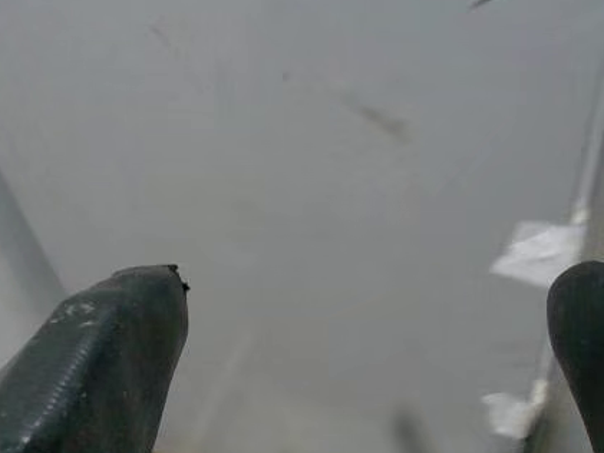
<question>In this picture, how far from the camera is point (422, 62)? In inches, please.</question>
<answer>Point (422, 62) has a depth from the camera of 9.8 in.</answer>
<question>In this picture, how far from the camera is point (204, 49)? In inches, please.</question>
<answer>Point (204, 49) has a depth from the camera of 12.2 in.</answer>
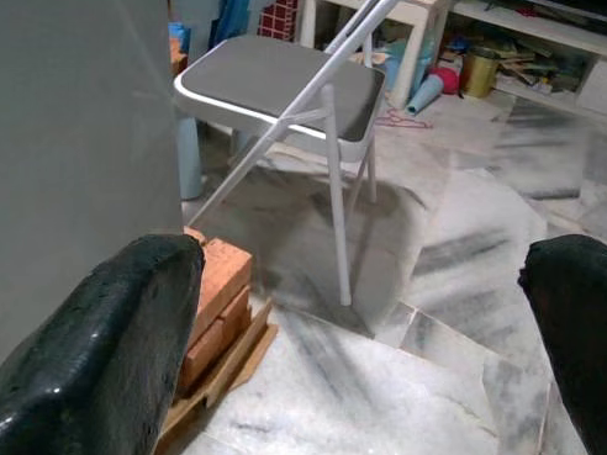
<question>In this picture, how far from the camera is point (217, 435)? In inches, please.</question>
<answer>Point (217, 435) has a depth from the camera of 34.0 in.</answer>
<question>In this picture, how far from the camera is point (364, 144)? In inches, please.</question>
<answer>Point (364, 144) has a depth from the camera of 35.6 in.</answer>
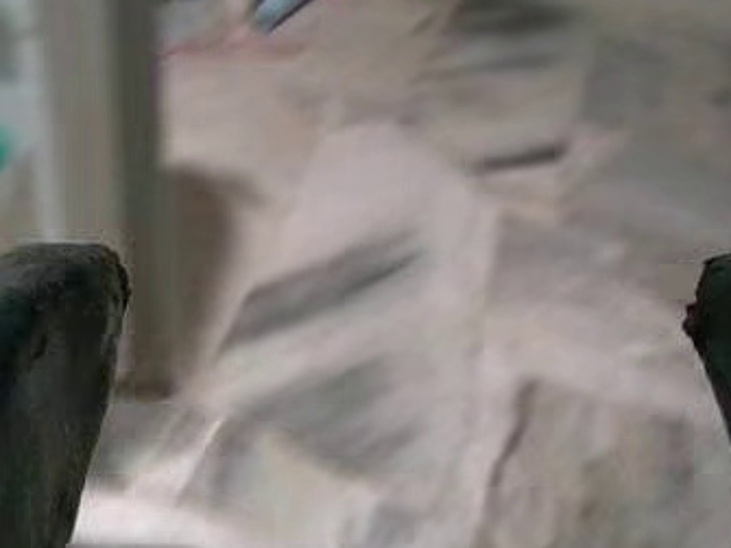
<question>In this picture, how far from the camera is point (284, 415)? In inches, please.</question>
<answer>Point (284, 415) has a depth from the camera of 42.0 in.</answer>
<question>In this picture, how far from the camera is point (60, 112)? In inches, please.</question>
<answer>Point (60, 112) has a depth from the camera of 17.6 in.</answer>
